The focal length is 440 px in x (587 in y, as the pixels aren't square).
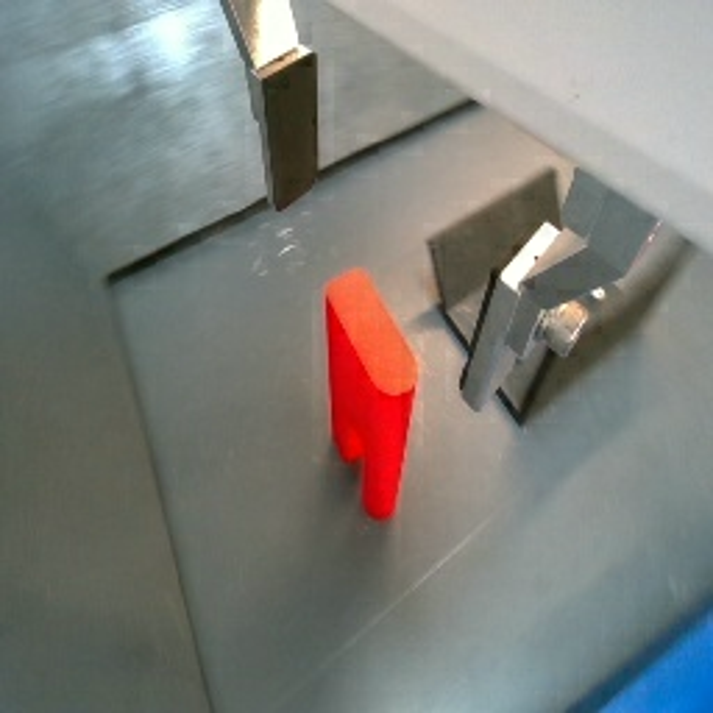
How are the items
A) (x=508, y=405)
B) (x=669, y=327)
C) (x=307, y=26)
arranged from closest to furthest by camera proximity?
(x=508, y=405)
(x=669, y=327)
(x=307, y=26)

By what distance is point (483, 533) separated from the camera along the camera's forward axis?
24.5 centimetres

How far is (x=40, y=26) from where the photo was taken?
0.981ft

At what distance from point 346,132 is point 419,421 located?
0.688 ft

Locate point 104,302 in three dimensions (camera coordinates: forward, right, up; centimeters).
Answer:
(30.4, -17.1, 3.0)

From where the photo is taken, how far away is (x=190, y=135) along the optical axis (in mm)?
334

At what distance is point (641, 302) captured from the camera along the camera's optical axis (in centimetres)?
26.6

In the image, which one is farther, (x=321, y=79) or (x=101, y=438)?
(x=321, y=79)

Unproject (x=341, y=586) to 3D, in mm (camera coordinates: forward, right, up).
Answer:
(232, -4, -91)

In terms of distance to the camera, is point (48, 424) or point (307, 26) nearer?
point (48, 424)

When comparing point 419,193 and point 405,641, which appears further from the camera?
point 419,193

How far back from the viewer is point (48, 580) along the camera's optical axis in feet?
0.597

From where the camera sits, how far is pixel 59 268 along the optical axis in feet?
0.951

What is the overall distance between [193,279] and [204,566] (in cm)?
16.5

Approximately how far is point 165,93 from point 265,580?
0.899ft

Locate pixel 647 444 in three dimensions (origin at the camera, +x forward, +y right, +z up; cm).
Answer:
(26.9, 18.6, -4.0)

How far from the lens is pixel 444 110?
1.359ft

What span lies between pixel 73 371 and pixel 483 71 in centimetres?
25.9

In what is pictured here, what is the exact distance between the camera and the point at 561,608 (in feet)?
0.745

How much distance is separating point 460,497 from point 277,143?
0.184 meters

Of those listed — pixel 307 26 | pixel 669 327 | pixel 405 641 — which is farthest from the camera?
pixel 307 26

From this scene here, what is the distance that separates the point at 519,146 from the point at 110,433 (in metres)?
0.380

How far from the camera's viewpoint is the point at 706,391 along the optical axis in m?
0.285
